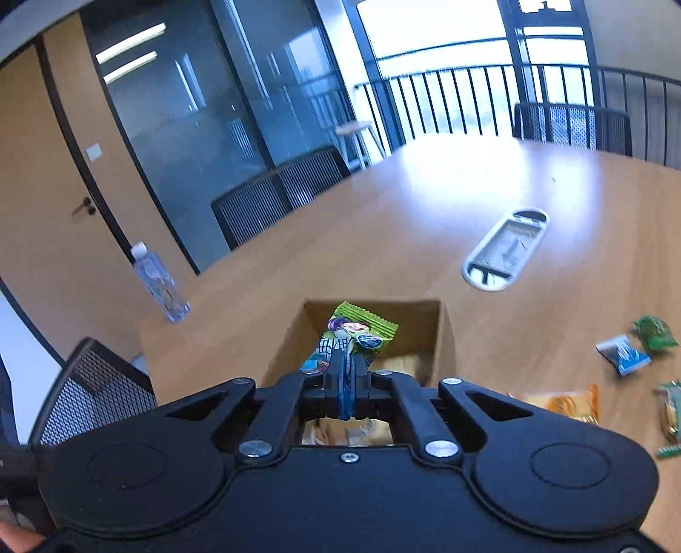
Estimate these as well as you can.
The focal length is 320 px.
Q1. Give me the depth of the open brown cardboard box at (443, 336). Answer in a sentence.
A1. The open brown cardboard box at (443, 336) lies at roughly 26.7cm from the camera.

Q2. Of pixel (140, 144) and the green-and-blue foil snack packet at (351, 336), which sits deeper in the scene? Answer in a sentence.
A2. Comparing pixel (140, 144) with the green-and-blue foil snack packet at (351, 336), the object at greater depth is pixel (140, 144).

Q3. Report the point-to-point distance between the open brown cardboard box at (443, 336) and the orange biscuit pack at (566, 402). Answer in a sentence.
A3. As the crow flies, the open brown cardboard box at (443, 336) to the orange biscuit pack at (566, 402) is 14.9cm.

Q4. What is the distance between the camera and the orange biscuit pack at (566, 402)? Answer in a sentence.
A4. The image puts the orange biscuit pack at (566, 402) at a depth of 23.9cm.

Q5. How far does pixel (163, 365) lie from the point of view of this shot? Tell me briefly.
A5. The range from the camera to pixel (163, 365) is 50.8cm.

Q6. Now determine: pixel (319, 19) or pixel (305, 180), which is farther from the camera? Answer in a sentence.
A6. Between pixel (305, 180) and pixel (319, 19), the one that lies farther from the camera is pixel (319, 19).

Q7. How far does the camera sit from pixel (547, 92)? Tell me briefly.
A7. The camera is separated from pixel (547, 92) by 126.8cm.

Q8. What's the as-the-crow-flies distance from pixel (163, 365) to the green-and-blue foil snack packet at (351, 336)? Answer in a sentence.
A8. Measured point to point, pixel (163, 365) and the green-and-blue foil snack packet at (351, 336) are 52.7cm apart.

